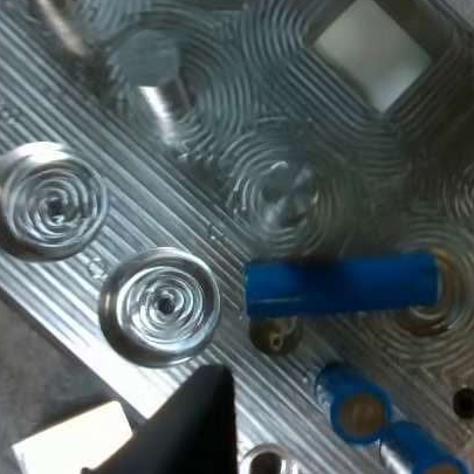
A vertical line starts at the photo's centre and slides sideways. To reach a side edge without ever crossing the metal plate @ x=402, y=173, which way should it slide, right or left?
(1) left
(2) right
Answer: (1) left
To get the metal plate @ x=402, y=173 centred in the shot as soon as possible, should the camera turn right or left?
(1) right
(2) left
Answer: (1) right
